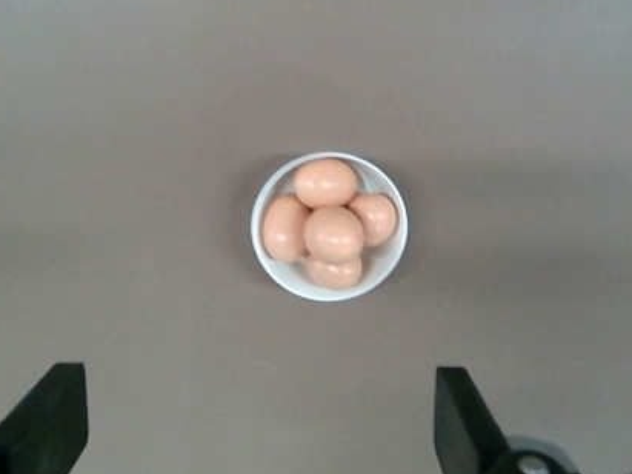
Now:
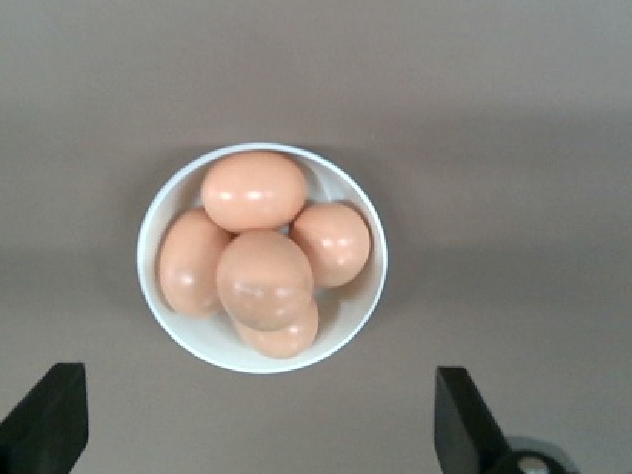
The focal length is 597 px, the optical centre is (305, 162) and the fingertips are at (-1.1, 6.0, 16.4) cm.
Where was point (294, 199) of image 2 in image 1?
[350, 189]
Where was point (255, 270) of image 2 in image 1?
[331, 226]
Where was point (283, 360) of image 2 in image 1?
[336, 291]
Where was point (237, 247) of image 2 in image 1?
[316, 215]
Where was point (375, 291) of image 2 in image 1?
[399, 250]
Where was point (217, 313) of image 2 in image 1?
[299, 260]
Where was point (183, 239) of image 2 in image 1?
[279, 212]
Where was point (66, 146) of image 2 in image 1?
[202, 151]
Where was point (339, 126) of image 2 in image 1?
[378, 145]
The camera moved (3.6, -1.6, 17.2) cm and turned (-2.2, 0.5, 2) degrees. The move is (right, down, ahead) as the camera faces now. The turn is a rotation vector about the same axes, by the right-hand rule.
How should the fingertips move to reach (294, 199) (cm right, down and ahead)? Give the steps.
Same point in image 1: (350, 189)
Lens distortion: small
With the camera's turn undone = (350, 189) rotated by (2.2, -0.5, -2) degrees = (345, 165)
Shift in x = 345 − 294 = 51 px
Pixels from centre = 345 − 305 = 40 px
Depth = (focal length × move right − pixels from centre × move ahead) / shift = (597 × 3.6 − 40 × 17.2) / 51 = (2149.2 − 688) / 51 = 1461.2 / 51 = 28.7 cm
Right of the camera = (x − centre x) × depth / focal length = (294 − 305) × 28.7 / 597 = -0.5 cm
Down from the camera = (y − centre y) × depth / focal length = (199 − 162) × 28.7 / 597 = 1.8 cm
From the fingertips = (right, down, depth) − fingertips = (-0.5, 1.8, 28.7) − (-1.1, 6.0, 16.4) = (0.6, -4.2, 12.3) cm
Is that point where the fingertips would close? no
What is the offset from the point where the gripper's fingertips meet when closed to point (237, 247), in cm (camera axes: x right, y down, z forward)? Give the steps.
Same point in image 1: (316, 215)
Lens distortion: small
With the camera's turn undone = (316, 215) rotated by (2.2, -0.5, -2) degrees = (312, 192)
Shift in x = 312 − 237 = 75 px
Pixels from centre = 312 − 305 = 7 px
Depth = (focal length × move right − pixels from centre × move ahead) / shift = (597 × 3.6 − 7 × 17.2) / 75 = (2149.2 − 120.4) / 75 = 2028.8 / 75 = 27.1 cm
Right of the camera = (x − centre x) × depth / focal length = (237 − 305) × 27.1 / 597 = -3.1 cm
Down from the camera = (y − centre y) × depth / focal length = (247 − 162) × 27.1 / 597 = 3.9 cm
From the fingertips = (right, down, depth) − fingertips = (-3.1, 3.9, 27.1) − (-1.1, 6.0, 16.4) = (-2.0, -2.1, 10.7) cm
Is that point where the fingertips would close? no
